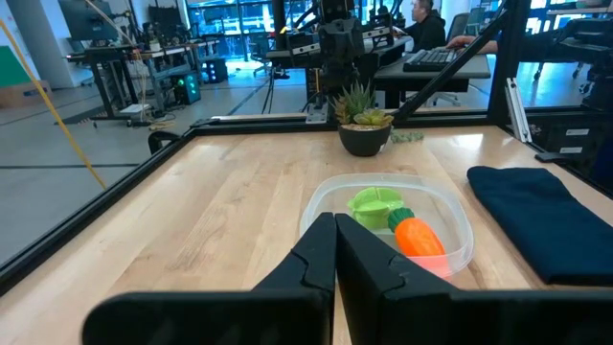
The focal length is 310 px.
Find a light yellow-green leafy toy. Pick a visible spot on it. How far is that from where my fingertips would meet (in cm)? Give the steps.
Where the fingertips would meet: pixel (337, 229), depth ~ 11.0 cm
Light yellow-green leafy toy: pixel (375, 201), depth ~ 36.1 cm
Ahead = object depth - fingertip depth = 36.1 - 11.0 = 25.1 cm
Right of the fingertips ~ 6.8 cm
Down from the fingertips ~ 1.1 cm
Total distance = sqrt(ahead**2 + right**2 + down**2) = sqrt(25.1**2 + 6.8**2 + 1.1**2) = 26.0 cm
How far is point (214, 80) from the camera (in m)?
5.14
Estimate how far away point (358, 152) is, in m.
0.59
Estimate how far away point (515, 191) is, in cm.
42.3
